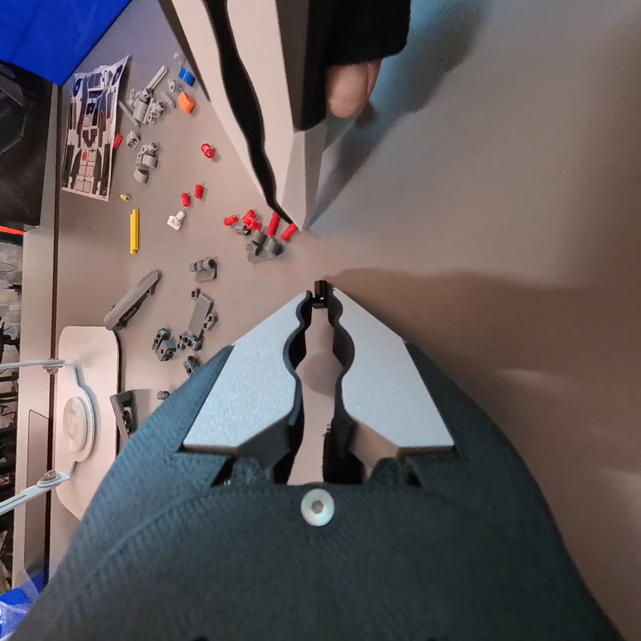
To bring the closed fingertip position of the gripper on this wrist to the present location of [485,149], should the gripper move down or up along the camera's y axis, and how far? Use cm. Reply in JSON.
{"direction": "up", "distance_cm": 5.9}

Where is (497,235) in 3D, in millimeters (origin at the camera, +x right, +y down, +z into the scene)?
(75, -36, 113)

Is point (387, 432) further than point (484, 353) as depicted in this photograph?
No

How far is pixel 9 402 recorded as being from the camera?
311.6 cm

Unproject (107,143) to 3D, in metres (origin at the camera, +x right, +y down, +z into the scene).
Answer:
(-0.241, -0.200, 0.304)

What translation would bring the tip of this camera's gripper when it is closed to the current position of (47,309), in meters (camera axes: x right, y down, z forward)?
(-0.410, -0.001, 0.252)

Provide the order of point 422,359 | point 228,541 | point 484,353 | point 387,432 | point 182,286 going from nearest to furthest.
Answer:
point 228,541
point 387,432
point 422,359
point 484,353
point 182,286

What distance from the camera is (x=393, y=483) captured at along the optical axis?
0.056m

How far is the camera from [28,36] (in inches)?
12.48

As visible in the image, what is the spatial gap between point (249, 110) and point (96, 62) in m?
0.391

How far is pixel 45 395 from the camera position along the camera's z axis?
40.0 cm

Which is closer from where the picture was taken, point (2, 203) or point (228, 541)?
point (228, 541)

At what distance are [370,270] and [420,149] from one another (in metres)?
0.062

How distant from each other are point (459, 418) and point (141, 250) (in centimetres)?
30.5

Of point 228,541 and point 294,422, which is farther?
point 294,422

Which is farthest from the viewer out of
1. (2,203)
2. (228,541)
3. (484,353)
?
(2,203)

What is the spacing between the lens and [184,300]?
0.743 feet

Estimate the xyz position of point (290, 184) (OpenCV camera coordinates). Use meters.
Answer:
(-0.014, -0.063, 0.125)

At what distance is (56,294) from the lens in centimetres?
38.7

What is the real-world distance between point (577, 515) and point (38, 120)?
71.5 cm

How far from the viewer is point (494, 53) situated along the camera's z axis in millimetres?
115

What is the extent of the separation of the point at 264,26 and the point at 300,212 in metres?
0.070

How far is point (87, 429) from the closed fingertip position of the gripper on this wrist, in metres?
0.327

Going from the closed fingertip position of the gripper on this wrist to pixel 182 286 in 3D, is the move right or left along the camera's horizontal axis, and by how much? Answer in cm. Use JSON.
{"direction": "left", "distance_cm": 11.8}

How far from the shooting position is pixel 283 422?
0.226 ft

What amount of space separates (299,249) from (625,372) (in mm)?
153

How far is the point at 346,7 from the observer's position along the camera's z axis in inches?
3.17
